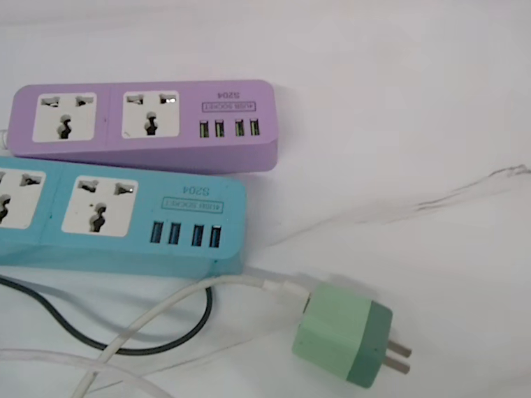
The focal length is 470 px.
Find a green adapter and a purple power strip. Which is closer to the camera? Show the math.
Green adapter: pixel (343, 340), depth ≈ 24.6 cm
Purple power strip: pixel (171, 125), depth ≈ 28.7 cm
Comparison: 24.6 < 28.7
Closer to the camera: green adapter
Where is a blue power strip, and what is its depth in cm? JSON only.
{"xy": [22, 212], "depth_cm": 25.1}
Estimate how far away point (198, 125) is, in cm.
29.0
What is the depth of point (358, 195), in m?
0.32
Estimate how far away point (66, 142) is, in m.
0.27
